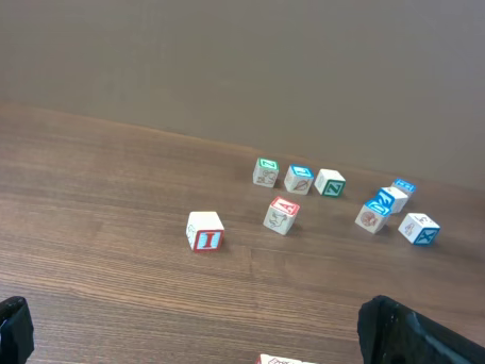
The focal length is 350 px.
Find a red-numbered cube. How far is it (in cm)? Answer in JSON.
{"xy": [204, 227], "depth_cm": 35.0}
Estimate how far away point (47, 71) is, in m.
0.572
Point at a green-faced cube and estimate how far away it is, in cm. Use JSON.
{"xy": [330, 184], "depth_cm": 51.2}
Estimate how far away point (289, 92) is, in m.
0.577
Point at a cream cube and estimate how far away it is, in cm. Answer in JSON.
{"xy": [282, 212], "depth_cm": 40.6}
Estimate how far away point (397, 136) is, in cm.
61.2
